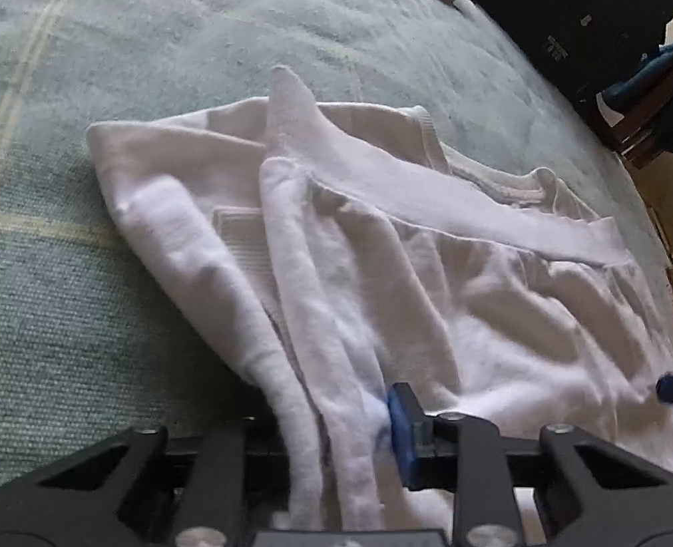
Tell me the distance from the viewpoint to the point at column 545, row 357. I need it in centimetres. About 22.6 cm from the camera.
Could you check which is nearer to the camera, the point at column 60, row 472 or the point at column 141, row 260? The point at column 60, row 472 is nearer.
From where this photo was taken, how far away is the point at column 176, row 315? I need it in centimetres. That's 13.1 cm.
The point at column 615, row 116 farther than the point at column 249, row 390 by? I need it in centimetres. Estimated 114.3 cm.
